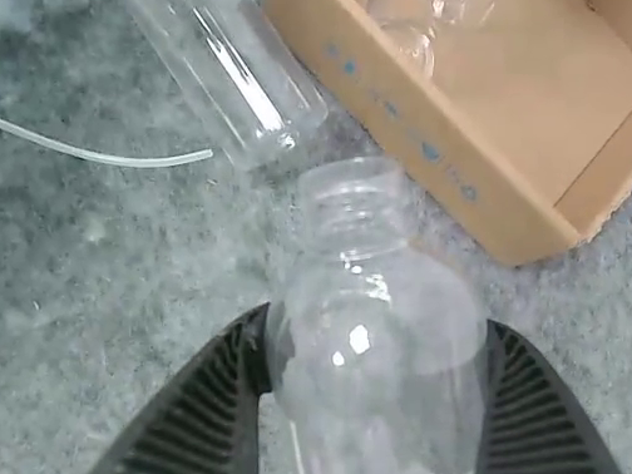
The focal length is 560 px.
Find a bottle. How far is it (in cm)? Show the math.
Location: (257, 102)
Edges: (169, 68), (259, 7)
Size in the image = sqrt((259 - 169)**2 + (68 - 7)**2) = 109 px
True size ~ 4.8 cm
Distance from the camera = focal length * true size / size in the image = 560 * 4.8 / 109 = 24.7 cm
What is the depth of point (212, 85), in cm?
23.4
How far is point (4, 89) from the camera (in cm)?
21.5
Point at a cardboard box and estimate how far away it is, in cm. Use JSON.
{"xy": [549, 108], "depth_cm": 27.7}
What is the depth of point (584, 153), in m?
0.275
